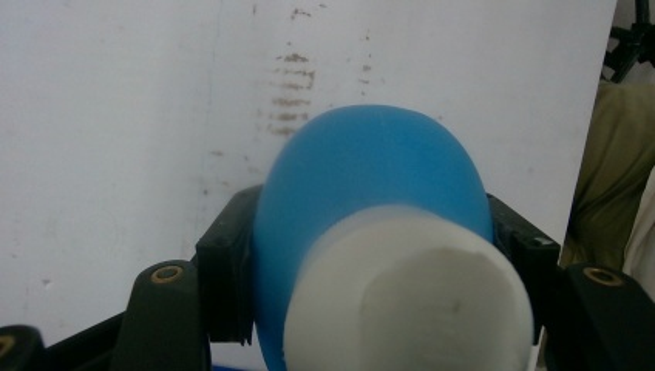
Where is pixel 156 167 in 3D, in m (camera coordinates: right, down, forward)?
(-0.134, -0.014, 0.261)

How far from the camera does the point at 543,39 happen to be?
0.851 feet

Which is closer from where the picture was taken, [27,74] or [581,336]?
[581,336]

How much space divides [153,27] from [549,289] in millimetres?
292

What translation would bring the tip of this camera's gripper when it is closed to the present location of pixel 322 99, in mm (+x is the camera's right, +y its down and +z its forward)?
(-14, -74, 146)

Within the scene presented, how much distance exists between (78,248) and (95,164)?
0.069 metres

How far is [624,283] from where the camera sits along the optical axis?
0.068m

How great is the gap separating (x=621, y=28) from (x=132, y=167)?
1.066 meters

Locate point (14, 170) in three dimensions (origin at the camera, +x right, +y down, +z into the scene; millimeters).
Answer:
(-245, -12, 260)

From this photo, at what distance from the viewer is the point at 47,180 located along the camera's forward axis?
261 millimetres

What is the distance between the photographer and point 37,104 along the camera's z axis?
0.256 metres

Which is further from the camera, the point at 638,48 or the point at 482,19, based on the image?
the point at 638,48

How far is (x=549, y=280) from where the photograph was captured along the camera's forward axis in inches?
2.94

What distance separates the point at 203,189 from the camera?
26.3cm

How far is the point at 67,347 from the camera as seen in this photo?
65 millimetres

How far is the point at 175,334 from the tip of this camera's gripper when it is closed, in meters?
0.070

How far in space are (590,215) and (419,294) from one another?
19.13 inches

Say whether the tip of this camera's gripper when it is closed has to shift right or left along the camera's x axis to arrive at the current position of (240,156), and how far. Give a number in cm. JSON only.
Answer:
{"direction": "left", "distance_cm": 7.8}

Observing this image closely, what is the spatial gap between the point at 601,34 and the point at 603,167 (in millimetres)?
200

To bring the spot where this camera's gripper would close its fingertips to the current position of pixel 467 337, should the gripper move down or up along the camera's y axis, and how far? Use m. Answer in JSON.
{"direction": "down", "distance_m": 0.020}

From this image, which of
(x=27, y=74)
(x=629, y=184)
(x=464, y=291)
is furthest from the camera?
(x=629, y=184)

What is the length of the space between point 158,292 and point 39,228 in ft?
0.918

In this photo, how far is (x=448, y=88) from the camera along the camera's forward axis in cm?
26.1

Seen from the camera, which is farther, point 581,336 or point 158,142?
point 158,142

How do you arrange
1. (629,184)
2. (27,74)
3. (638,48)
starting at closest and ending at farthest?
1. (27,74)
2. (629,184)
3. (638,48)

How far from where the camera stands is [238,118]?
0.851 ft

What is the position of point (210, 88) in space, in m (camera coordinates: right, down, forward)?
(-0.090, -0.075, 0.257)
